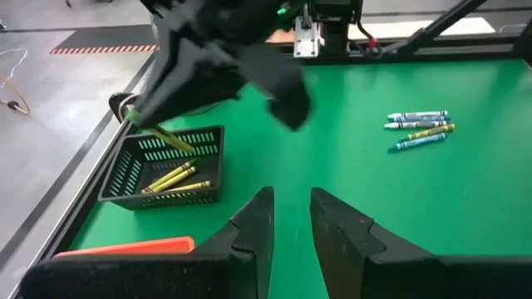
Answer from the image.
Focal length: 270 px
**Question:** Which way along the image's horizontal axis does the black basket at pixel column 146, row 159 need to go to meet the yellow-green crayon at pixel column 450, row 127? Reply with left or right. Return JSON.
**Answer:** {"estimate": "right"}

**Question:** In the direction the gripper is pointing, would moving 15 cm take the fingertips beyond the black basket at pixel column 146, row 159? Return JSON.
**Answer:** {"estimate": false}

